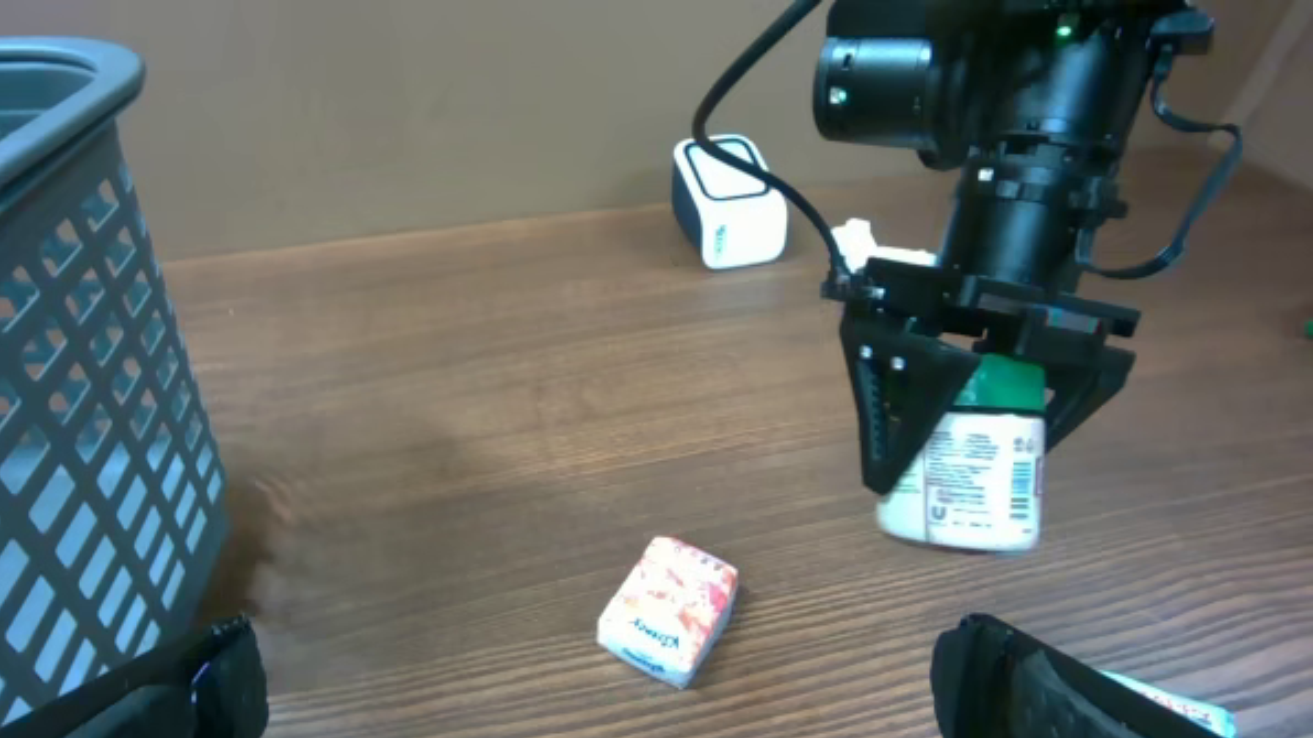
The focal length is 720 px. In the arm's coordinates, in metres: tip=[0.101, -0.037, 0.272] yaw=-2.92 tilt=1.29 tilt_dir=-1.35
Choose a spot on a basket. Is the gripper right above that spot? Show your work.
Basket: pixel (62, 463)
Spot straight below the gripper: below the image
Gap right in the image ≈ -0.214 m
Gap up in the image ≈ 0.138 m
Image right, in the arm's axes = (cos(yaw), sin(yaw)) = (cos(-2.92), sin(-2.92)) = (-0.976, -0.220)
Image up, in the arm's axes = (-sin(yaw), cos(yaw)) = (0.220, -0.976)
Move = gap right × image right + gap up × image up = -0.214 × (-0.976, -0.220) + 0.138 × (0.220, -0.976) = (0.239, -0.088) m
Goal = tip + move = (0.101, -0.037) + (0.239, -0.088) = (0.340, -0.125) m
Length of the move = √(0.239² + (-0.088)²) = 0.255 m
Lined up (within 0.02 m)? 0.255 ≥ 0.02, so no
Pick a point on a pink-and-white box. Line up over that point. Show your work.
Pink-and-white box: pixel (664, 617)
Spot straight below the gripper: below the image
Gap right in the image ≈ 0.030 m
Gap up in the image ≈ 0.165 m
Image right, in the arm's axes = (cos(yaw), sin(yaw)) = (cos(-2.92), sin(-2.92)) = (-0.976, -0.220)
Image up, in the arm's axes = (-sin(yaw), cos(yaw)) = (0.220, -0.976)
Move = gap right × image right + gap up × image up = 0.030 × (-0.976, -0.220) + 0.165 × (0.220, -0.976) = (0.007, -0.168) m
Goal = tip + move = (0.101, -0.037) + (0.007, -0.168) = (0.108, -0.205) m
Length of the move = √(0.007² + (-0.168)²) = 0.168 m
Lined up to begin with (within 0.02 m)? 0.168 ≥ 0.02, so no
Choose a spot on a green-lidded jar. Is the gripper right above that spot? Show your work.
Green-lidded jar: pixel (963, 503)
Spot straight below the gripper: below the image
Gap right in the image ≈ 0.149 m
Gap up in the image ≈ 0.146 m
Image right, in the arm's axes = (cos(yaw), sin(yaw)) = (cos(-2.92), sin(-2.92)) = (-0.976, -0.220)
Image up, in the arm's axes = (-sin(yaw), cos(yaw)) = (0.220, -0.976)
Move = gap right × image right + gap up × image up = 0.149 × (-0.976, -0.220) + 0.146 × (0.220, -0.976) = (-0.113, -0.175) m
Goal = tip + move = (0.101, -0.037) + (-0.113, -0.175) = (-0.012, -0.212) m
Length of the move = √((-0.113)² + (-0.175)²) = 0.208 m
Lined up (within 0.02 m)? 0.208 ≥ 0.02, so no
